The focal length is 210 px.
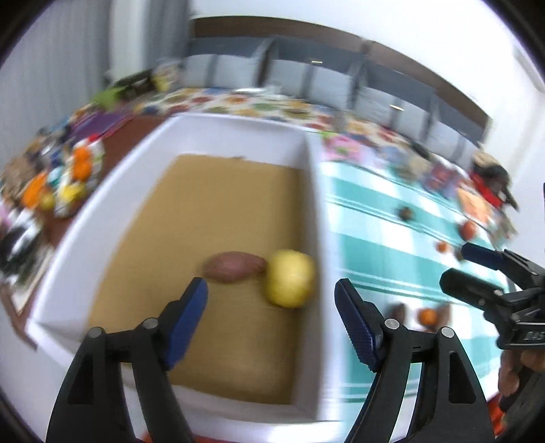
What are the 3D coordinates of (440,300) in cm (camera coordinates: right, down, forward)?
(32.7, 14.2, 28.5)

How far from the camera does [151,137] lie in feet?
1.02

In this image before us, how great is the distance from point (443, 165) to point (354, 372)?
611 millimetres

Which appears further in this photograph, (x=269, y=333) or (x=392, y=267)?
(x=392, y=267)

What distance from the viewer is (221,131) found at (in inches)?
15.93

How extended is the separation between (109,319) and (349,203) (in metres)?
0.47

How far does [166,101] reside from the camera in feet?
3.04

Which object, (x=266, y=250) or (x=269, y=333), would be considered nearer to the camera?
(x=269, y=333)

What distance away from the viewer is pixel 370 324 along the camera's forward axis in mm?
75

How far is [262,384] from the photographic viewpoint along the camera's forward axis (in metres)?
0.19

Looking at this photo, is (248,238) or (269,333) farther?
(248,238)

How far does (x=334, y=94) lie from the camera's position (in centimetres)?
106.0

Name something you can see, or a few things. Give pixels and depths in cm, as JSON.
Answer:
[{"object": "white box", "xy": [315, 218], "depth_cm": 26.0}, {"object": "sweet potato", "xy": [235, 272], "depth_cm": 24.7}]

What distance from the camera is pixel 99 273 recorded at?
226mm

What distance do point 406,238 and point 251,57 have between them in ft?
4.37

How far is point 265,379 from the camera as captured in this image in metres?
0.19

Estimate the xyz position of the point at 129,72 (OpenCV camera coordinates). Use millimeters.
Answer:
(-1043, -1139, 985)

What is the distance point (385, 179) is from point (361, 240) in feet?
0.89
